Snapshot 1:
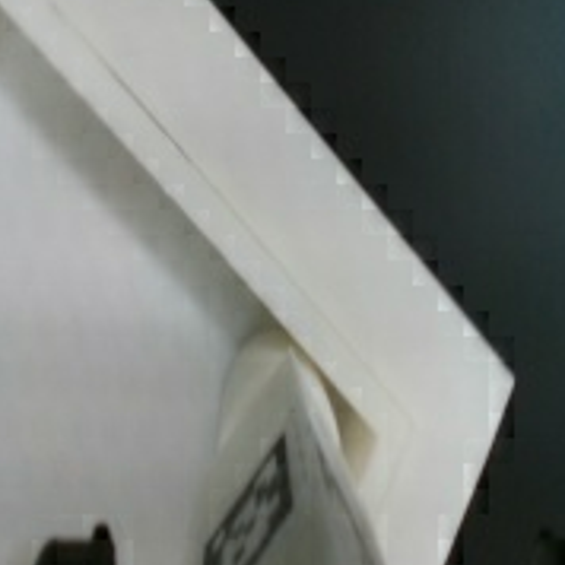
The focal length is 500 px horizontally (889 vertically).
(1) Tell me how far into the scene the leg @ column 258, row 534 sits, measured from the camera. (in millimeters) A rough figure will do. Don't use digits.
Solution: Eighty-two millimetres.
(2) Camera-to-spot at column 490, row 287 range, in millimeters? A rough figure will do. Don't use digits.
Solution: One hundred fifty-seven millimetres.
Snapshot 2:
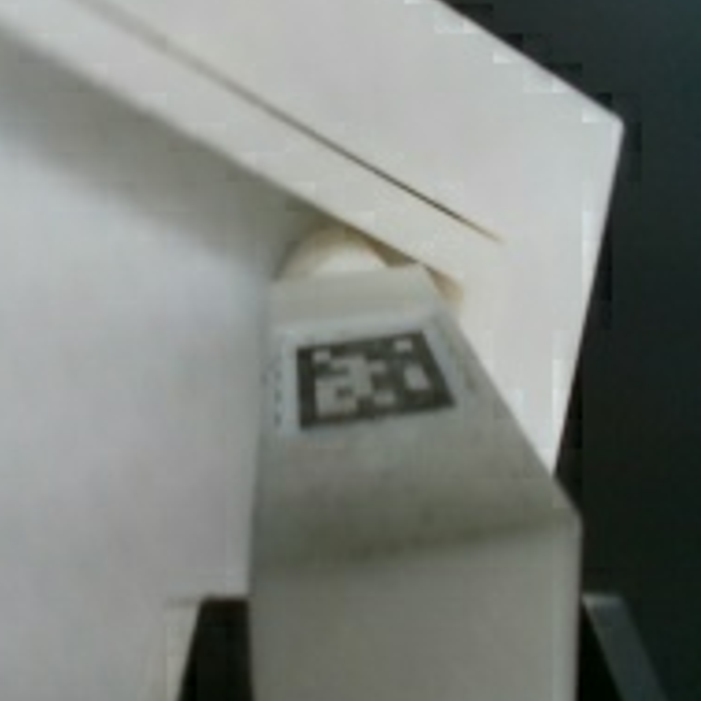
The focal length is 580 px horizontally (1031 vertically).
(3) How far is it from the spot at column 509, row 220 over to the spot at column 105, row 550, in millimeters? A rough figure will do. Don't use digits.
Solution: Ninety-nine millimetres.
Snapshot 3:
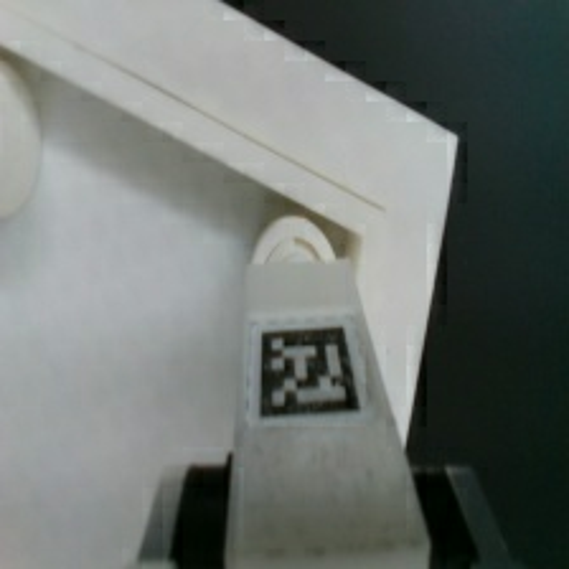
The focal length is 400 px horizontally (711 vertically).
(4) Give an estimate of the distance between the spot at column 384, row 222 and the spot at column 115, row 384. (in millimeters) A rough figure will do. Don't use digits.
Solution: One hundred six millimetres.
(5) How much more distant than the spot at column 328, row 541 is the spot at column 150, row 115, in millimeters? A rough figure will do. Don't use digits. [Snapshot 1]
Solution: Fifty millimetres.
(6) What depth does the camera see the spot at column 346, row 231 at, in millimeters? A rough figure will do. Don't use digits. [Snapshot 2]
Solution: One hundred nineteen millimetres.
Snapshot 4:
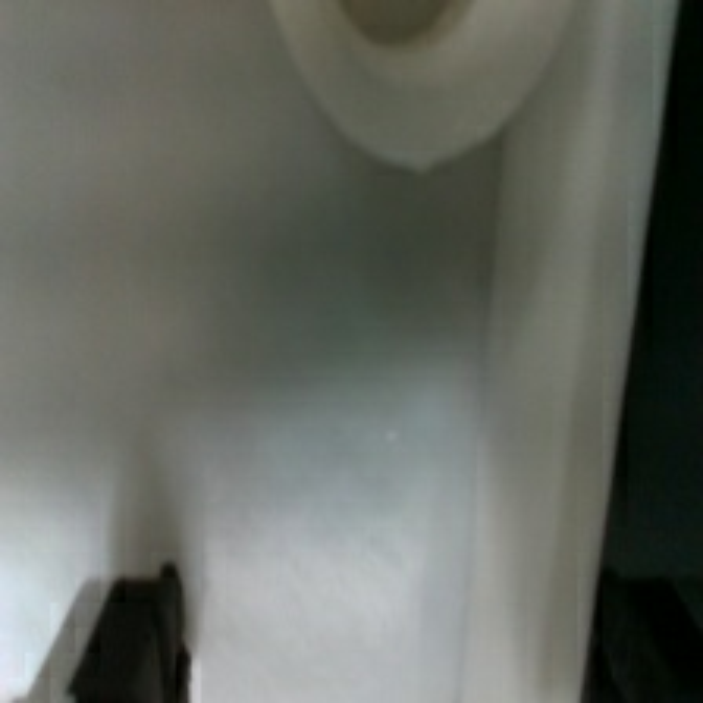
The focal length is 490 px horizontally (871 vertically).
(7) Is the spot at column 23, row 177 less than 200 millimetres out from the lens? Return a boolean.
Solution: True
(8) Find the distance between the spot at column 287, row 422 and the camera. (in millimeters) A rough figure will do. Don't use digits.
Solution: Eighty-nine millimetres.
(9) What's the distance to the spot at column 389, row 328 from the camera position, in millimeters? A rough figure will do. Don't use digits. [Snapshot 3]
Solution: One hundred thirty-four millimetres.
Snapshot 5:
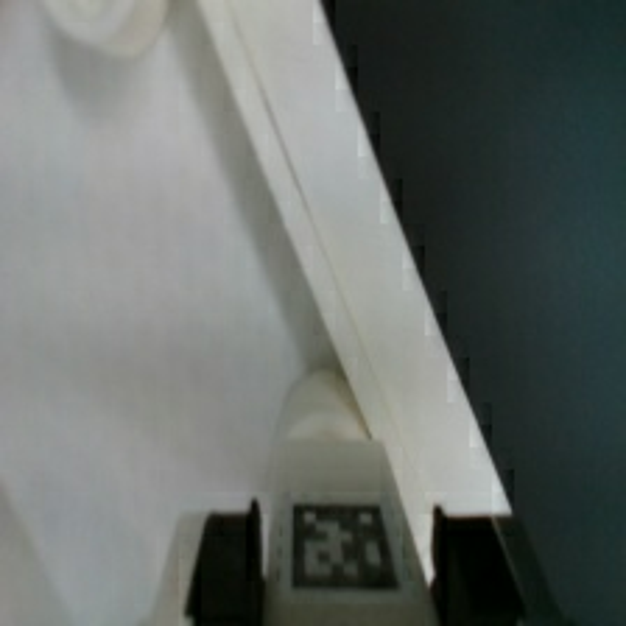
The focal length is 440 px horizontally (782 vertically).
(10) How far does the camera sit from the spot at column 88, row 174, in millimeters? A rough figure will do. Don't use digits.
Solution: One hundred forty-nine millimetres.
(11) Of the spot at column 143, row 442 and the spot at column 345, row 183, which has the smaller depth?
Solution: The spot at column 345, row 183.
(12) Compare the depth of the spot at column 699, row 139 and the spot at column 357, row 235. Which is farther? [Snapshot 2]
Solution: The spot at column 699, row 139.
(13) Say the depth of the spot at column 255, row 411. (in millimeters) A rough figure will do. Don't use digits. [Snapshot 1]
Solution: One hundred eleven millimetres.
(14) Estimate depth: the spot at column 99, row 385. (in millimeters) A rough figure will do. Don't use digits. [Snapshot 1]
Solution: One hundred forty-six millimetres.
